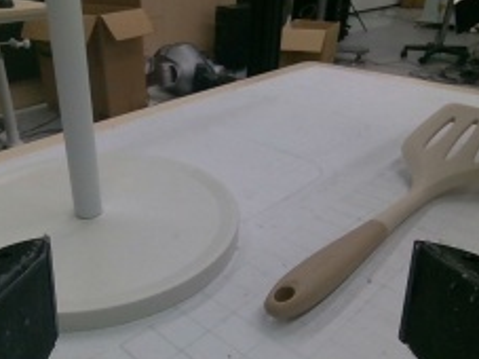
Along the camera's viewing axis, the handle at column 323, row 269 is 10.1 in out.
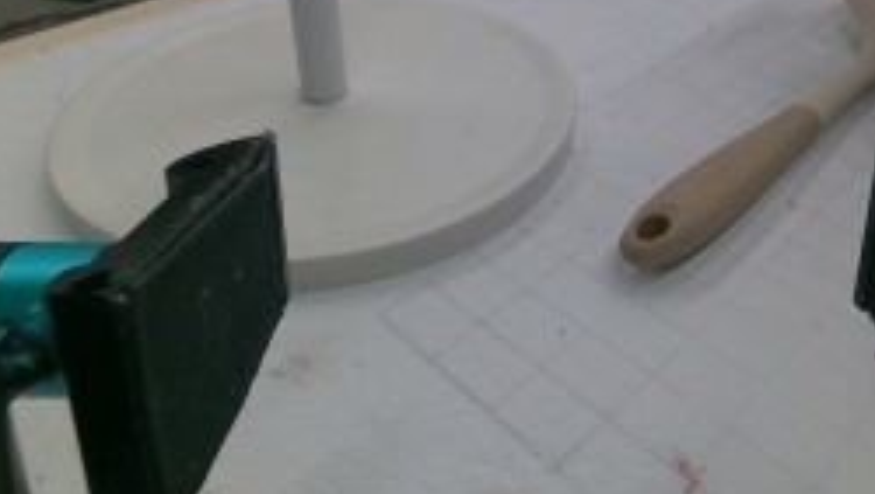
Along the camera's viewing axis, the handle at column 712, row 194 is 10.0 in out.
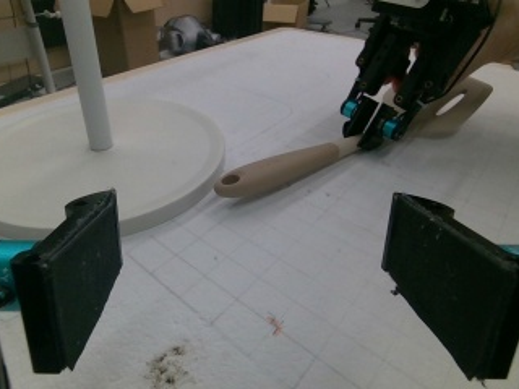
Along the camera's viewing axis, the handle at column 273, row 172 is 10.0 in out.
